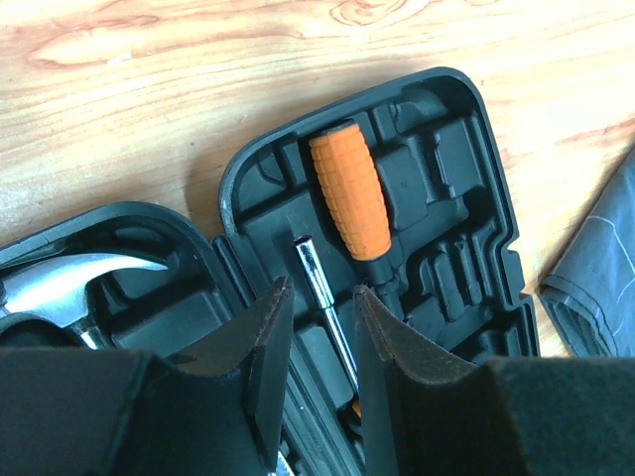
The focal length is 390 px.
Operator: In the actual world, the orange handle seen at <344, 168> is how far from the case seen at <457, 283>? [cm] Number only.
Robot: 10.2
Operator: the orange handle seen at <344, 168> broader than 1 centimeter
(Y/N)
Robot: Y
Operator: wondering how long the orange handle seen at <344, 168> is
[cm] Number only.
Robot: 6.1
